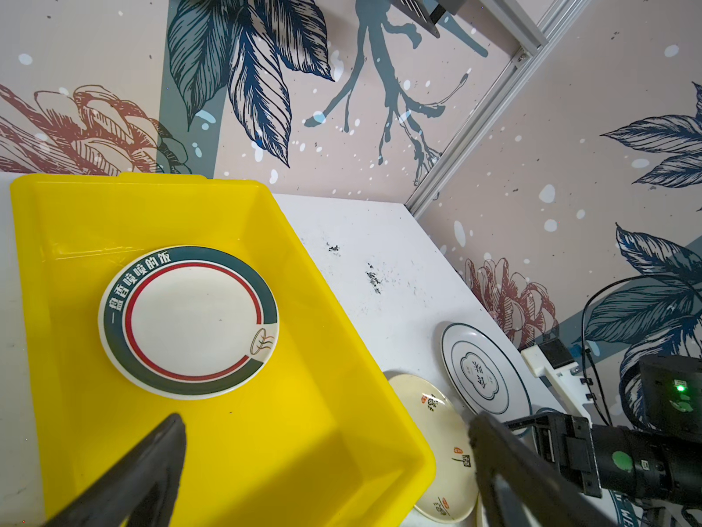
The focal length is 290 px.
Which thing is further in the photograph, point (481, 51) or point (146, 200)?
point (481, 51)

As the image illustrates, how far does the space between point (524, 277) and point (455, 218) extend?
209 millimetres

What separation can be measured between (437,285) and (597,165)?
35.0cm

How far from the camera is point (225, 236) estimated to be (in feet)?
1.310

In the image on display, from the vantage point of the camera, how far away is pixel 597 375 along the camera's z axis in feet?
2.010

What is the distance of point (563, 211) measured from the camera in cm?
62.6

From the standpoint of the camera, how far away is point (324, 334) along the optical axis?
12.64 inches

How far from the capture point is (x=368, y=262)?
57.9cm

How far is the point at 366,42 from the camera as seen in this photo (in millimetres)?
472

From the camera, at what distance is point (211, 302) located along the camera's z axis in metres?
0.333

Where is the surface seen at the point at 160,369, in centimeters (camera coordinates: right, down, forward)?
(-17.9, 9.2, 26.4)

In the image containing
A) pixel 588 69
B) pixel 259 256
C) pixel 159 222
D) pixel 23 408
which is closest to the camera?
pixel 23 408

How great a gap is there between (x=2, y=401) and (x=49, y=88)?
1.020 feet

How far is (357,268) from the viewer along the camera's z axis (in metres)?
0.551

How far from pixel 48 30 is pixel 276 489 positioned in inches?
19.12

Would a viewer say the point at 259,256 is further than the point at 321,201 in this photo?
No

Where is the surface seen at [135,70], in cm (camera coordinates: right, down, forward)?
(-26.5, -22.2, 33.7)

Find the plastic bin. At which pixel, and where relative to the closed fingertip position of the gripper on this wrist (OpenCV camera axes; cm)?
[90, 214], offset (-25.2, -9.5, 17.8)
